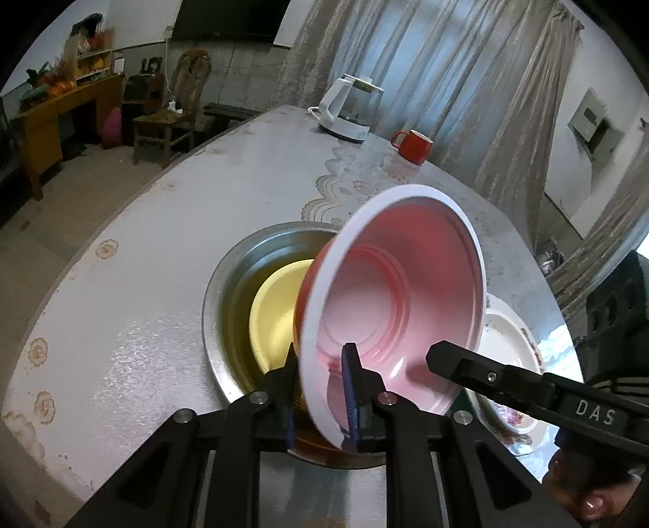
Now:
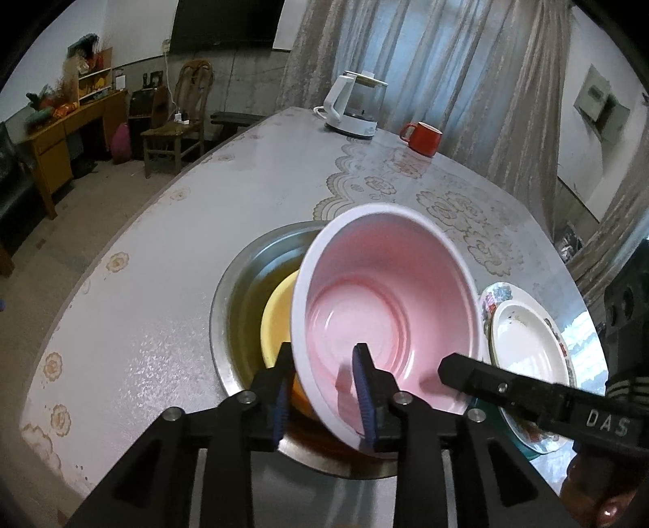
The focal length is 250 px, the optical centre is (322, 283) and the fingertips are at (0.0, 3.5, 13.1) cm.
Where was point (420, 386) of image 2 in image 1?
[405, 375]
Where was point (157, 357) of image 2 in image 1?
[144, 346]
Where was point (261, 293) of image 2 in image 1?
[249, 288]
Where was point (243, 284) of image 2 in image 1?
[234, 279]
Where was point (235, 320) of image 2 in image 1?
[225, 313]
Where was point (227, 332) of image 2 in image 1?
[219, 325]
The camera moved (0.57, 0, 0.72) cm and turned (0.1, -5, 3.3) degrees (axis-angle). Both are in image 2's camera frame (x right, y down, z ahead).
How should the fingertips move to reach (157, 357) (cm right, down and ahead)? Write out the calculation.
Match in image 1: (144, 346)
Lens distortion: too large to triangulate
Depth by eye ≈ 14.4 cm
Right of the camera ≈ -11.8 cm
Down from the camera ≈ 5.3 cm
Offset = (right, down, depth) - fingertips = (-11.8, 5.3, 14.4) - (0.0, 3.5, 13.1) = (-11.8, 1.8, 1.3) cm
Between the fingers? no
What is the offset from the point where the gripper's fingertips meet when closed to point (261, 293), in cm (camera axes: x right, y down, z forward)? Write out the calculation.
Match in image 1: (249, 288)
Lens distortion: small
With the camera's turn undone = (249, 288) rotated by (-0.1, 5, -3.3) degrees = (273, 292)
Shift in x = 273 - 261 = 12 px
Pixels from centre = 273 - 322 = -49 px
Depth = (focal length · move right - pixels from centre · move ahead) / shift = (250 · 0.57 - (-49) · 0.72) / 12 = (142.5 - (-35.28)) / 12 = 177.78 / 12 = 14.8 cm
Right of the camera = (x - centre x) · depth / focal length = (261 - 322) · 14.8 / 250 = -3.6 cm
Down from the camera = (y - centre y) · depth / focal length = (293 - 283) · 14.8 / 250 = 0.6 cm
Offset = (right, down, depth) - fingertips = (-3.6, 0.6, 14.8) - (0.0, 3.5, 13.1) = (-3.6, -2.9, 1.7) cm
Between the fingers? no
